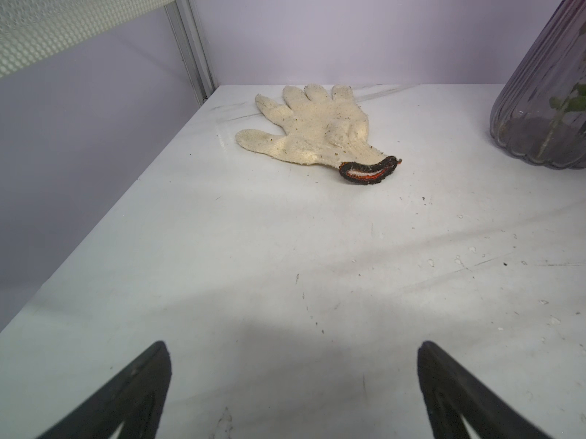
Prompt: Point column 233, row 184 and point column 572, row 318: which of them is farther from the lens?
Response: Point column 233, row 184

Prompt: Which is farther from the spot the photo was taken from, point column 424, row 408 or point column 326, row 18?
Response: Point column 326, row 18

Prompt: the depth at point column 520, row 112?
Response: Approx. 212mm

